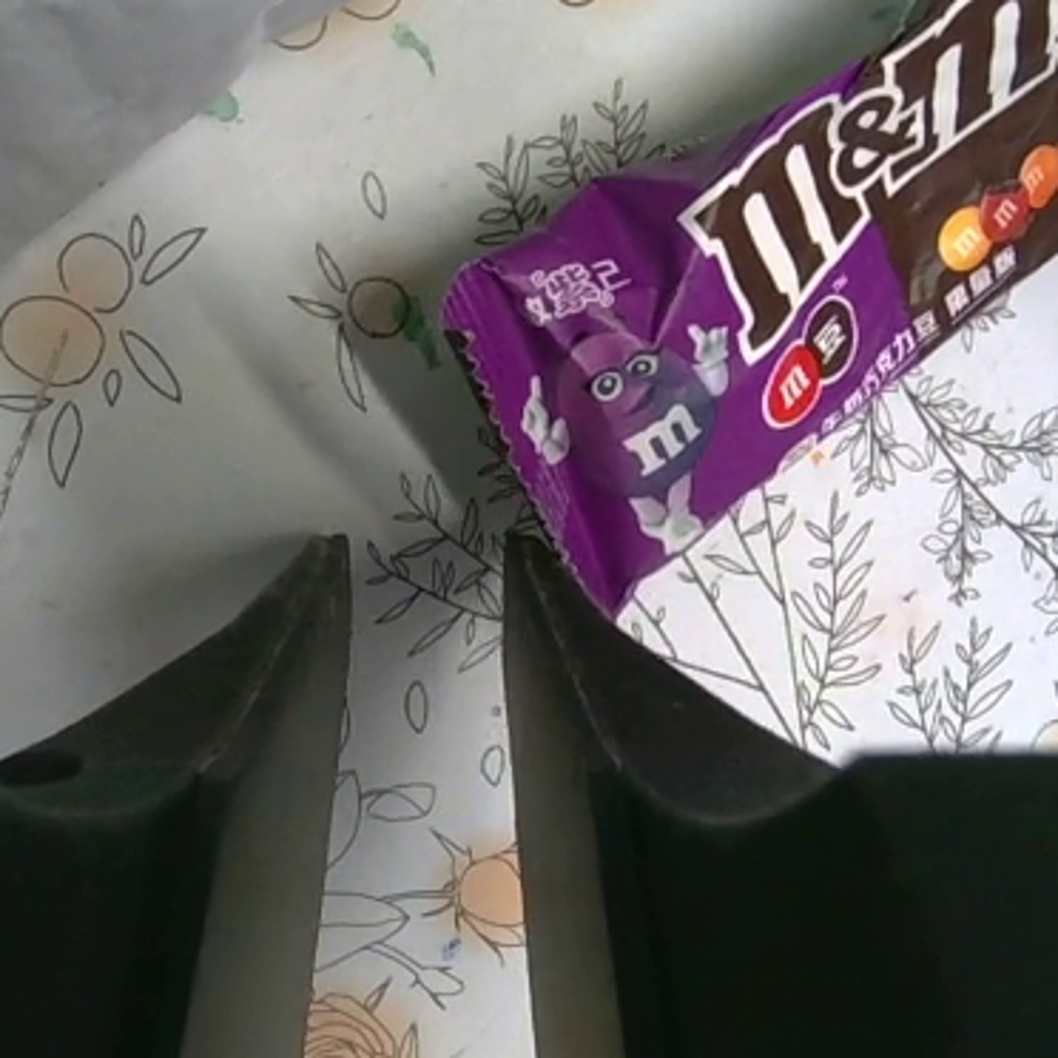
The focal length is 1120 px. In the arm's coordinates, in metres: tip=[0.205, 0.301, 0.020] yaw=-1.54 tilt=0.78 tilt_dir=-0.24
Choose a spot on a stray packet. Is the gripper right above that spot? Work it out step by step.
Stray packet: at (720, 300)
Going straight down, the gripper lands at: (410, 550)
Error right in the image: about 0.024 m
Error up in the image: about 0.035 m
Image right, in the arm's axes = (cos(yaw), sin(yaw)) = (cos(-1.54), sin(-1.54)) = (0.031, -1.000)
Image up, in the arm's axes = (-sin(yaw), cos(yaw)) = (1.000, 0.031)
Move = error right * image right + error up * image up = 0.024 * (0.031, -1.000) + 0.035 * (1.000, 0.031) = (0.036, -0.023) m
Target = tip + move = (0.205, 0.301) + (0.036, -0.023) = (0.241, 0.278) m
Distance to move = sqrt(0.036^2 + (-0.023)^2) = 0.043 m
Lined up (within 0.02 m)? 0.043 >= 0.02, so no
